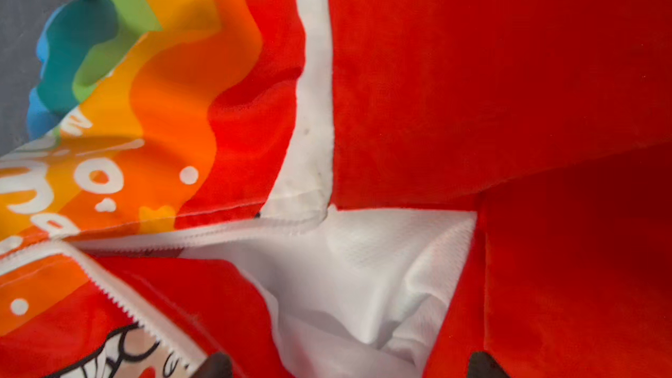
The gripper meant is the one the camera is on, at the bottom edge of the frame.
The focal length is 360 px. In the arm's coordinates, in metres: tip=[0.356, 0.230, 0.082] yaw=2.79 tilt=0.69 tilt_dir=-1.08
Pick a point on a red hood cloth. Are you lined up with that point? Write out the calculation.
Red hood cloth: at (581, 203)
Where the gripper would land if lowered straight down: (410, 307)
Offset right in the image ≈ 0.054 m
Offset up in the image ≈ 0.040 m
Image right, in the arm's axes = (cos(yaw), sin(yaw)) = (cos(2.79), sin(2.79)) = (-0.939, 0.344)
Image up, in the arm's axes = (-sin(yaw), cos(yaw)) = (-0.344, -0.939)
Move = offset right · image right + offset up · image up = 0.054 · (-0.939, 0.344) + 0.040 · (-0.344, -0.939) = (-0.064, -0.019) m
Target = tip + move = (0.356, 0.230) + (-0.064, -0.019) = (0.292, 0.211) m
Length of the move = √((-0.064)² + (-0.019)²) = 0.067 m
Lined up (within 0.02 m)? 0.067 ≥ 0.02, so no
